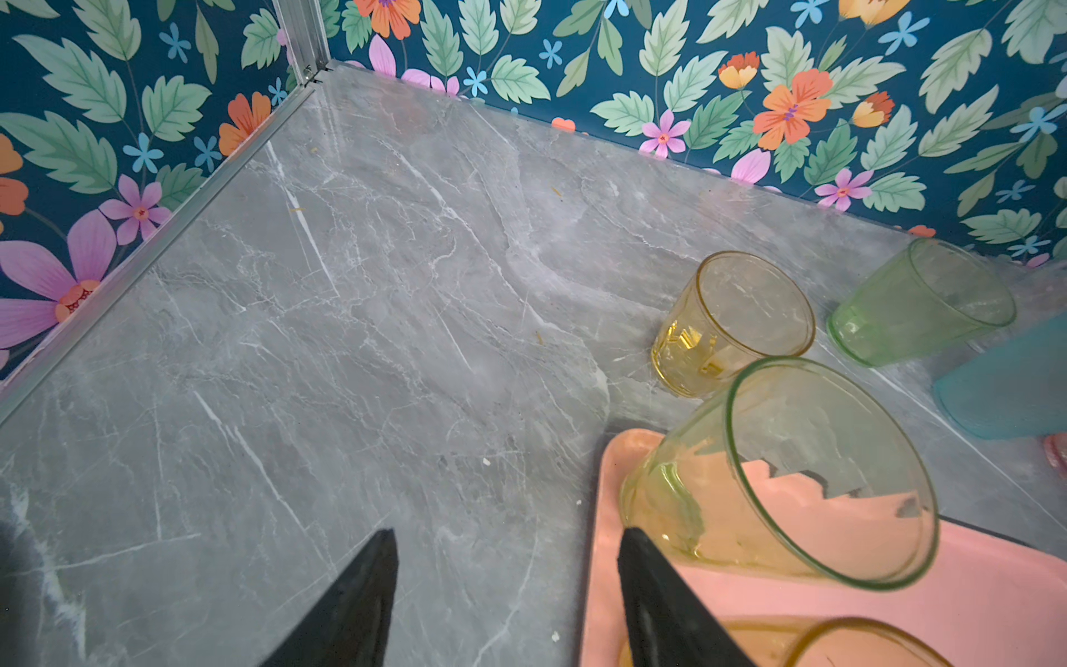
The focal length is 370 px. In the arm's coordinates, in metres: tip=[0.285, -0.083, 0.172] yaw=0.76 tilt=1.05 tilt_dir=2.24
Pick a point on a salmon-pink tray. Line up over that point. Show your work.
Salmon-pink tray: at (950, 615)
Spot straight below the gripper: (465, 580)
Gap right in the picture ~ 0.341 m
Gap up in the picture ~ -0.019 m
Picture right, in the arm's axes = (cos(yaw), sin(yaw)) = (cos(0.76), sin(0.76)) = (0.725, 0.689)
Picture up, in the arm's axes = (-sin(yaw), cos(yaw)) = (-0.689, 0.725)
Move = gap right * picture right + gap up * picture up = 0.341 * (0.725, 0.689) + (-0.019) * (-0.689, 0.725) = (0.260, 0.221) m
Goal = tip + move = (0.285, -0.083) + (0.260, 0.221) = (0.545, 0.138) m
Distance to move = sqrt(0.260**2 + 0.221**2) = 0.341 m
Lined up before the move (within 0.02 m)? 0.341 >= 0.02, so no
